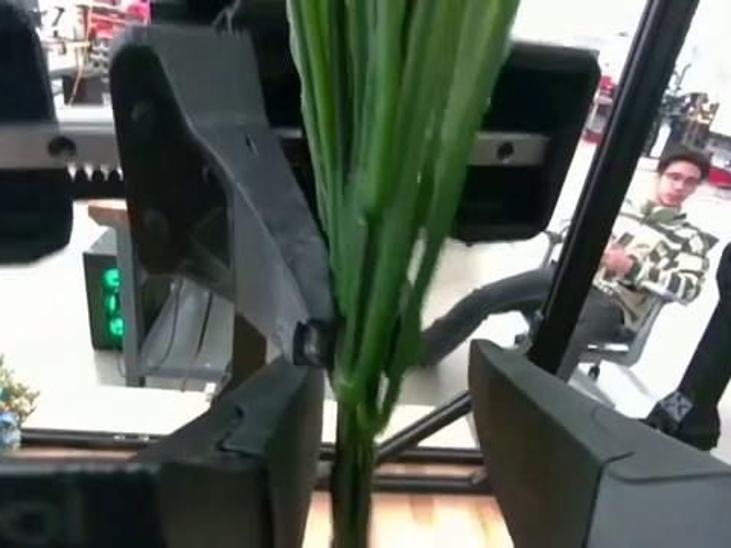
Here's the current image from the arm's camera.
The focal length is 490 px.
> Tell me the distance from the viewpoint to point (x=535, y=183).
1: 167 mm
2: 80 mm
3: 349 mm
1: 167 mm
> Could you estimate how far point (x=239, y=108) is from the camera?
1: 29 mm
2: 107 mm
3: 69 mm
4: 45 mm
2: 107 mm
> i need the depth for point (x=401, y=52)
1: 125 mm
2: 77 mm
2: 77 mm
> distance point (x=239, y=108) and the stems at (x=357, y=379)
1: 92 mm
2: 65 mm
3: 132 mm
2: 65 mm
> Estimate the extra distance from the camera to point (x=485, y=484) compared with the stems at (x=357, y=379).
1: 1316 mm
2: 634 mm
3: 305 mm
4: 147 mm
2: 634 mm
